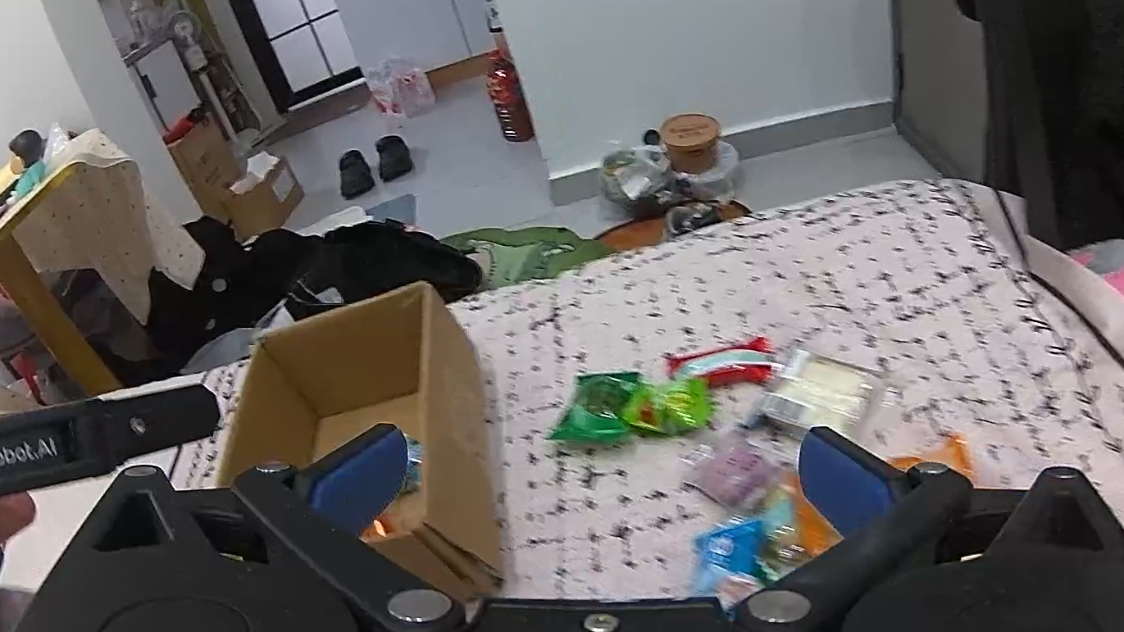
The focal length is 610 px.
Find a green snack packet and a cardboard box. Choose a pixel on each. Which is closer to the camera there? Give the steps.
Green snack packet: pixel (590, 420), depth ~ 37.5 cm
Cardboard box: pixel (203, 157), depth ~ 165.5 cm
Depths: 37.5 < 165.5
Answer: green snack packet
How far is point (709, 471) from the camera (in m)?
0.326
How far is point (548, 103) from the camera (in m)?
1.397
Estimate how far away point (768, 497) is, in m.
0.305
